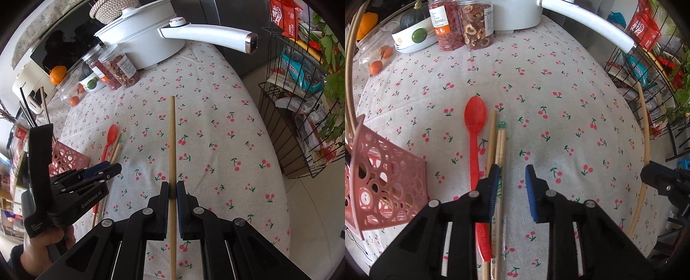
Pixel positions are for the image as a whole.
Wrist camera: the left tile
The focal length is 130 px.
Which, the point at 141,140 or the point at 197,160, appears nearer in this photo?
the point at 197,160

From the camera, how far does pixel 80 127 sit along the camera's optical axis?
33.0cm

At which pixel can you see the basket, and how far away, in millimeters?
(67,157), 205 millimeters

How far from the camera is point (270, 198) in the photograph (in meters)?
0.128

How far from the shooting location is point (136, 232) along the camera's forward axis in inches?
2.35

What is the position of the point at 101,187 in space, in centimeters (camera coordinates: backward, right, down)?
(-12.9, -8.0, 4.0)

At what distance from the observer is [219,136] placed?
0.611 ft

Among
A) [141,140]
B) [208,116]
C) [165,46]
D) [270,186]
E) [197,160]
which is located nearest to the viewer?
[270,186]

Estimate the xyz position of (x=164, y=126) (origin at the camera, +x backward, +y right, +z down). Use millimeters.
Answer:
(-227, -16, -43)

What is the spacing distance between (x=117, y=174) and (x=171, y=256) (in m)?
0.149

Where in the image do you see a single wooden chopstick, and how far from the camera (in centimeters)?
[172, 137], 14.5 centimeters

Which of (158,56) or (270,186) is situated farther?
(158,56)

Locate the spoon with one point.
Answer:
(109,137)

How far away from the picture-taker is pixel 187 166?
187 mm

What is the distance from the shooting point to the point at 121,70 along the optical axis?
259mm

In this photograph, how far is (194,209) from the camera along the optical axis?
81 millimetres

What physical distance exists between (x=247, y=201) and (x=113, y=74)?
378mm

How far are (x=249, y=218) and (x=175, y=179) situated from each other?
0.350ft

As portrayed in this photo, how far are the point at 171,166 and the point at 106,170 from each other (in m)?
0.110

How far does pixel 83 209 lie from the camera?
0.103m
